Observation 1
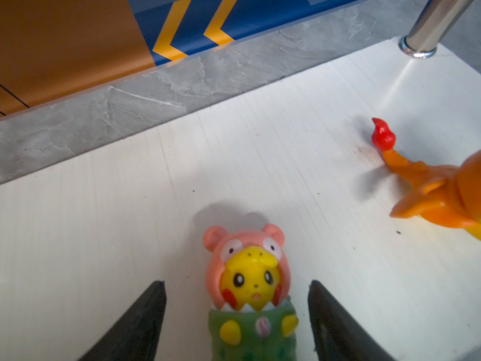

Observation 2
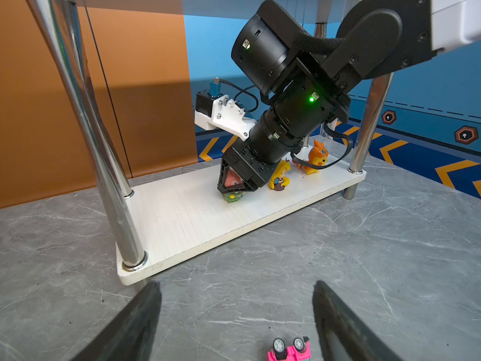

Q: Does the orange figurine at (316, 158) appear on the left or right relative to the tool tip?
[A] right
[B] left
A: [A]
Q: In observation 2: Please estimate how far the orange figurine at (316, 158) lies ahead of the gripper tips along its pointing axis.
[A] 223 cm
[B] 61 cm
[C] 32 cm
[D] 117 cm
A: [C]
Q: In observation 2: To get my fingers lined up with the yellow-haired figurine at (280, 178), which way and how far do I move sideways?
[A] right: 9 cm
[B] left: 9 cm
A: [A]
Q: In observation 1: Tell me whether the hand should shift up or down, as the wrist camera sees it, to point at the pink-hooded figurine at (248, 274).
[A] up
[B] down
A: [A]
